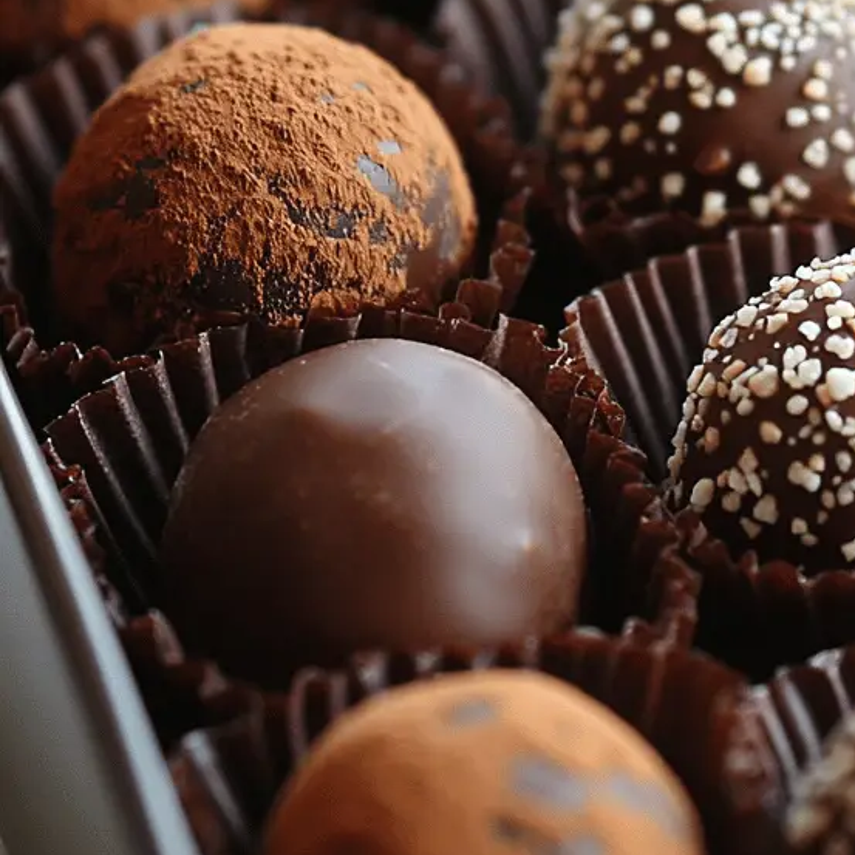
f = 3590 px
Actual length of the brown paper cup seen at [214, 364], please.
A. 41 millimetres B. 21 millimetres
A. 41 millimetres
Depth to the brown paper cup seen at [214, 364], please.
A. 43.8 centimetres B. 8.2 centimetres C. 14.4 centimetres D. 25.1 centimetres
D. 25.1 centimetres
